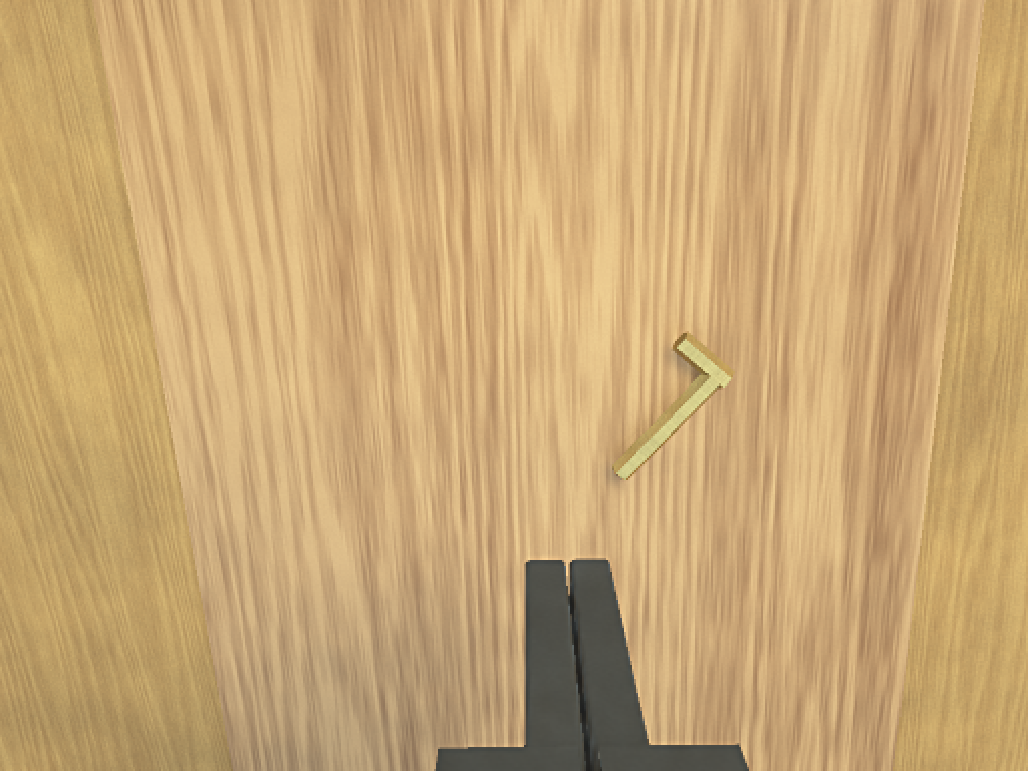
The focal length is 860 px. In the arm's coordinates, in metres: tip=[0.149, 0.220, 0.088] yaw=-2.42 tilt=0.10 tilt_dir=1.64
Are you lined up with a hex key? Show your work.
Hex key: pixel (681, 406)
Where the gripper would land: (572, 405)
Gap right in the picture ≈ 0.035 m
Gap up in the picture ≈ 0.002 m
Picture right, in the arm's axes = (cos(yaw), sin(yaw)) = (cos(-2.42), sin(-2.42)) = (-0.751, -0.661)
Picture up, in the arm's axes = (-sin(yaw), cos(yaw)) = (0.661, -0.751)
Move = gap right × picture right + gap up × picture up = 0.035 × (-0.751, -0.661) + 0.002 × (0.661, -0.751) = (-0.025, -0.025) m
New position = tip + move = (0.149, 0.220) + (-0.025, -0.025) = (0.124, 0.195) m
Distance to move = √((-0.025)² + (-0.025)²) = 0.035 m
Lined up (within 0.02 m)? 0.035 ≥ 0.02, so no
